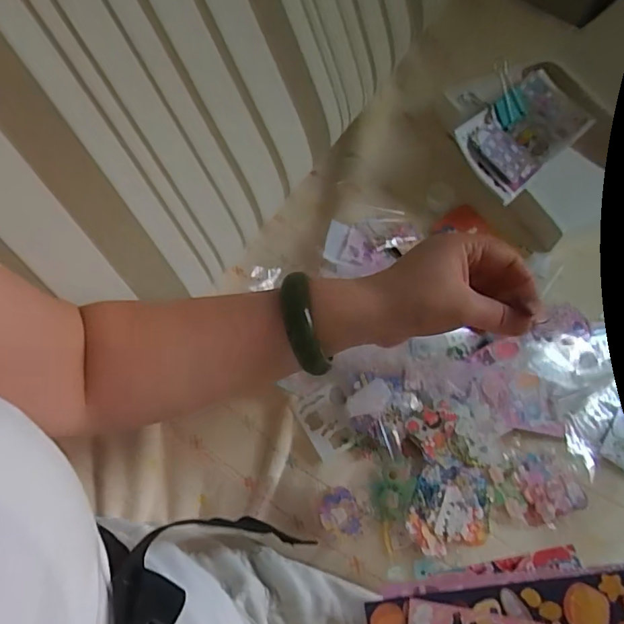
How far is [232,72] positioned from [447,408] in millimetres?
334

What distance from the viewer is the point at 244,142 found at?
446mm

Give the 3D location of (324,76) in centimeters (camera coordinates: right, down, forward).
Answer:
(1.9, -35.7, 74.9)

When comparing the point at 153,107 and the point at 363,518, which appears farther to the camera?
the point at 363,518

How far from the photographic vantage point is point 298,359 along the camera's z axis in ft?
1.10

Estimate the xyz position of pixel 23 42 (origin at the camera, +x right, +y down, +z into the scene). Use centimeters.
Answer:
(-16.9, -15.8, 29.0)

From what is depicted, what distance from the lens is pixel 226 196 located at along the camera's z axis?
42.8 centimetres

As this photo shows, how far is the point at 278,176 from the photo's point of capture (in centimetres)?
47.5

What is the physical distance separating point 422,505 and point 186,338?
23.6cm

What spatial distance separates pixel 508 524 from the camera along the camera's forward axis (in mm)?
400

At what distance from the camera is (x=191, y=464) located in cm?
42.8

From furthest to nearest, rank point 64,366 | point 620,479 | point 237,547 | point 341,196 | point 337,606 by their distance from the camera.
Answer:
point 341,196 → point 620,479 → point 237,547 → point 337,606 → point 64,366

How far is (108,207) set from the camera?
13.71 inches

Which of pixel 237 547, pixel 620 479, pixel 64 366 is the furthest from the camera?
pixel 620 479

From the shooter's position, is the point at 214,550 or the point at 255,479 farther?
the point at 255,479

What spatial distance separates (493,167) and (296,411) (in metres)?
0.33

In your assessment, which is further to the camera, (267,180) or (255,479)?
(267,180)

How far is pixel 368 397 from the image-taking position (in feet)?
1.40

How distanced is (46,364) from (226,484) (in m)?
0.20

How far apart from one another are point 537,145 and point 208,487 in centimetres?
48.7

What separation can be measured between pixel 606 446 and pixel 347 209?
0.32 metres

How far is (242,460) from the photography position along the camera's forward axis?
43.1cm

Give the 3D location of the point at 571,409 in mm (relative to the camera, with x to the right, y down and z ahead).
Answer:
(230, 86, 439)
